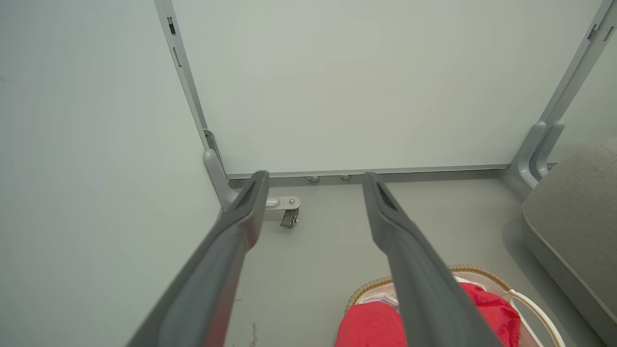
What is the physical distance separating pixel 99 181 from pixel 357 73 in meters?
0.52

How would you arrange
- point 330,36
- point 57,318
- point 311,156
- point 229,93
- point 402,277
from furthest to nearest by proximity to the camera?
point 311,156 → point 229,93 → point 330,36 → point 57,318 → point 402,277

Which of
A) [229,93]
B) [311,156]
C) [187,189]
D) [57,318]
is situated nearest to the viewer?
[57,318]

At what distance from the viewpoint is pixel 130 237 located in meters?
0.29

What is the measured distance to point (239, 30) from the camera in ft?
1.59

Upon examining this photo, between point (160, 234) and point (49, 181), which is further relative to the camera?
point (160, 234)

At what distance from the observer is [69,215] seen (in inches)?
8.37

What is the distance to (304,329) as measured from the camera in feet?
1.54

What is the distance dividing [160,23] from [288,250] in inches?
21.42

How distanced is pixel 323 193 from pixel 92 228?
60.2cm

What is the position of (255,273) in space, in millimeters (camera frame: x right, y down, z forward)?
(-130, 260, 564)

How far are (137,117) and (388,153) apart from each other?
2.016ft

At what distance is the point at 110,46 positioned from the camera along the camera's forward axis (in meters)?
0.27

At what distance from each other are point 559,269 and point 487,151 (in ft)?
1.22

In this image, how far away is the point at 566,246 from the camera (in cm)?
44.1

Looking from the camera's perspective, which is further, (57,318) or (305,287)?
(305,287)

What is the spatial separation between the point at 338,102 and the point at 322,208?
0.32 metres

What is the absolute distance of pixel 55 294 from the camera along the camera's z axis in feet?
0.63

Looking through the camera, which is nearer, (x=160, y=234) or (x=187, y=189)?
(x=160, y=234)

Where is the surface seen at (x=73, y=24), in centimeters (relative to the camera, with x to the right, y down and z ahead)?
(-23.4, -14.0, 21.7)

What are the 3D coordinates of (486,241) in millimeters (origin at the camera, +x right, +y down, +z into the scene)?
(476, 204, 619)

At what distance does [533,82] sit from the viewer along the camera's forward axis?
590 mm

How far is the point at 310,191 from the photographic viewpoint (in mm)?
781
